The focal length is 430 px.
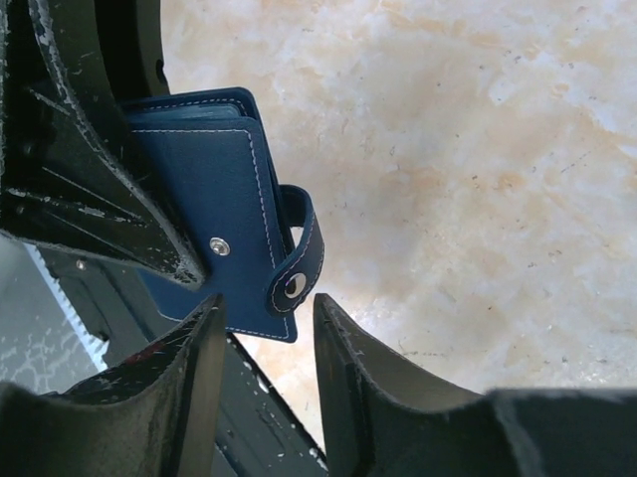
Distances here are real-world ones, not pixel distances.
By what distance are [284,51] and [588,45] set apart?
19.2cm

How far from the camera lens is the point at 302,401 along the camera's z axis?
304mm

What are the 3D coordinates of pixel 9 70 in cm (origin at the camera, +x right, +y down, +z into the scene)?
(-8.2, -4.5, 10.7)

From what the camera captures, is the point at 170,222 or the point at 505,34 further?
the point at 505,34

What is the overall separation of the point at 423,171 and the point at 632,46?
0.12m

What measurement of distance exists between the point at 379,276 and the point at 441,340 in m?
0.05

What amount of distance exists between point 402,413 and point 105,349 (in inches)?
15.19

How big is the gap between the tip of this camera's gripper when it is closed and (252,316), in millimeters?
36

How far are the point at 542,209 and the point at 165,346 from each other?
0.766ft

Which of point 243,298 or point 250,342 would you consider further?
point 250,342

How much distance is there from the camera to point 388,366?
86 millimetres

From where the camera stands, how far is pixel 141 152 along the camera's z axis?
0.461 ft

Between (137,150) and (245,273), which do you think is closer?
(137,150)

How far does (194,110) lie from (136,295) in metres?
0.26

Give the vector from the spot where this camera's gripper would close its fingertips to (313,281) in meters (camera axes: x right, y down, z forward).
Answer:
(0.015, -0.005, 0.016)

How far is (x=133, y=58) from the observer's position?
142 mm

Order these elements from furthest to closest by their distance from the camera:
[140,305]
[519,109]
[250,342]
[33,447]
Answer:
[140,305] → [250,342] → [519,109] → [33,447]

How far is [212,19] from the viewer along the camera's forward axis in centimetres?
34.7

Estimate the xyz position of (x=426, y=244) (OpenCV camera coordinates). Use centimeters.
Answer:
(6.7, 0.4, 27.9)

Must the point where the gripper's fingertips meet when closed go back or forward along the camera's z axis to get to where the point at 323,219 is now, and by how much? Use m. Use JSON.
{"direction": "forward", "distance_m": 0.156}

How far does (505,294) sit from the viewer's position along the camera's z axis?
0.26 m

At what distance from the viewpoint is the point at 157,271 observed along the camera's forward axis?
168mm

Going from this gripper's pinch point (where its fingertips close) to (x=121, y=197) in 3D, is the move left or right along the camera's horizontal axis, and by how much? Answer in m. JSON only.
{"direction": "left", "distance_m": 0.052}

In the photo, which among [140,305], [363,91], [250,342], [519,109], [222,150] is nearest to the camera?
[222,150]

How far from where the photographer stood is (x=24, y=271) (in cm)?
41.2

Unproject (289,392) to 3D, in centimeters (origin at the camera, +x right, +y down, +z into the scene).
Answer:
(-2.2, 11.1, 30.8)

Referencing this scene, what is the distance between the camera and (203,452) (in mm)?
88
